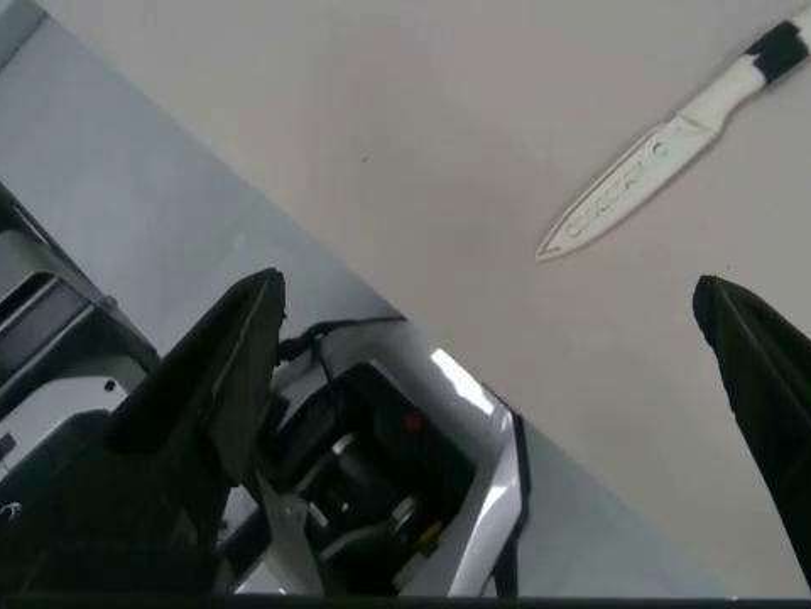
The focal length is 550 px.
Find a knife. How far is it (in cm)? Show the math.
Location: (683, 139)
Edges: (680, 110), (710, 144)
Size in pixels = sqrt((710 - 680)**2 + (144 - 110)**2) = 45 px
Real size ~ 2.7 cm
Depth = focal length * real size / size in pixels = 550 * 2.7 / 45 = 33.0 cm
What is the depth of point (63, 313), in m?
0.39
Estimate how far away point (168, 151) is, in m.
1.50
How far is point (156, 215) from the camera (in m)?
1.48
